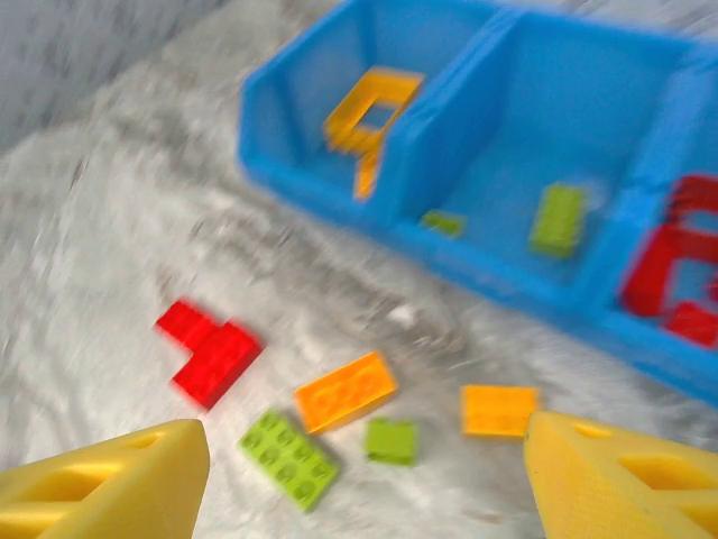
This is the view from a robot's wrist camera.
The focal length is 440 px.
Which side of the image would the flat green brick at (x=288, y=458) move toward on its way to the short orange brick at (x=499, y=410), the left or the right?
right
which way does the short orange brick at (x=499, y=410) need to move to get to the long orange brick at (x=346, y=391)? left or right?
left
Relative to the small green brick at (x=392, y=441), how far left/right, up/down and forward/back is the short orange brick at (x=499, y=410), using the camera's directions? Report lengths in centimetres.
7.1 cm to the right, then 1.4 cm up, then 1.5 cm forward
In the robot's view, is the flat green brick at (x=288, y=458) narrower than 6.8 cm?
yes
